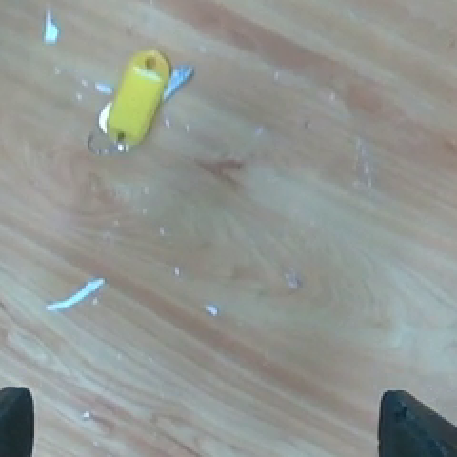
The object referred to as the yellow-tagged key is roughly 5.1 cm long.
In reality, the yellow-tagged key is 2.3 cm wide.
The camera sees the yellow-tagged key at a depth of 37.1 cm.
